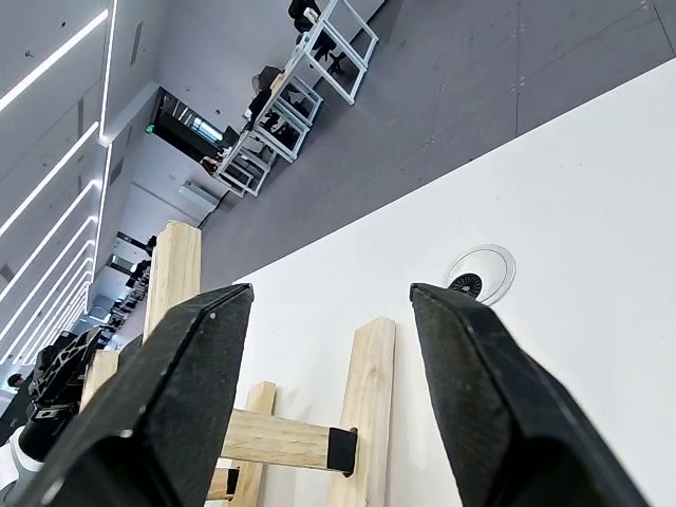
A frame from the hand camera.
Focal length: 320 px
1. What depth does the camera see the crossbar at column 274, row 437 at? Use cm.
22 centimetres.
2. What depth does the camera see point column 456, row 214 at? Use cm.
33 centimetres.
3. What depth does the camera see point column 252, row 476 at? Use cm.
34 centimetres.
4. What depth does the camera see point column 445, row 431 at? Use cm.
8 centimetres.
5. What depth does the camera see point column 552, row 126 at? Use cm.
29 centimetres.
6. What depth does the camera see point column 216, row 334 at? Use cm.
7 centimetres.
